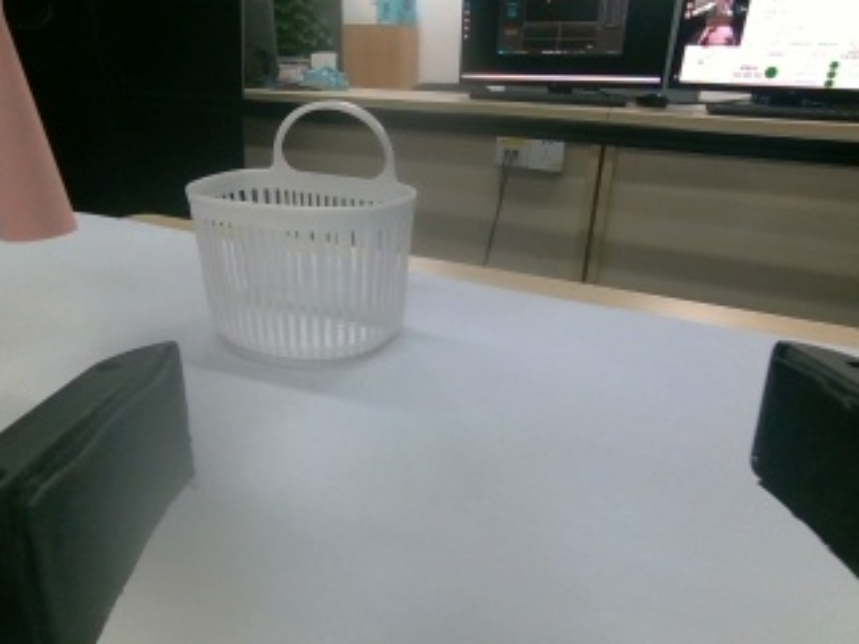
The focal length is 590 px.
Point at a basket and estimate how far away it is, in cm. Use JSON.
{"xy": [301, 269], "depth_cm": 31.5}
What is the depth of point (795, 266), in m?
1.36
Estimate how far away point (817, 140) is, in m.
0.98
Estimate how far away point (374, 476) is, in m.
0.25
